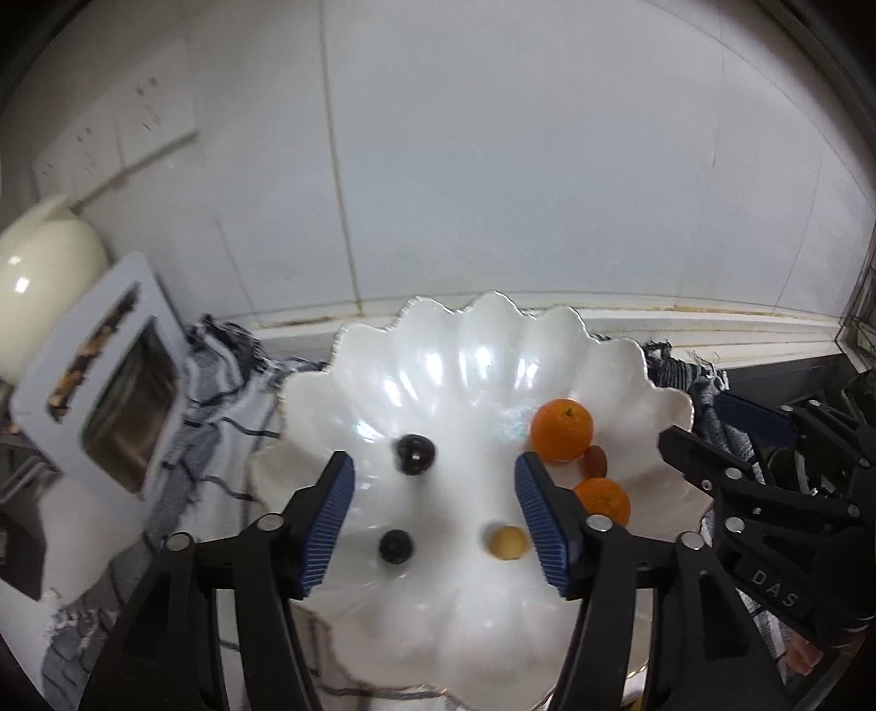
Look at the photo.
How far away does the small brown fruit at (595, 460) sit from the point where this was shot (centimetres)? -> 21.7 cm
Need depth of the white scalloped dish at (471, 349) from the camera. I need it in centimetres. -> 27.7 cm
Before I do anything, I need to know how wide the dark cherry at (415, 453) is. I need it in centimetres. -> 2.7 cm
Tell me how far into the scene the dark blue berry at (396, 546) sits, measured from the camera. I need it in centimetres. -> 18.2 cm
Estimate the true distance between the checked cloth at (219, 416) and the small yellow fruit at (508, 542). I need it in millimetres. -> 250 mm
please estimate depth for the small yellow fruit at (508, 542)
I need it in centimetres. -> 18.4 cm
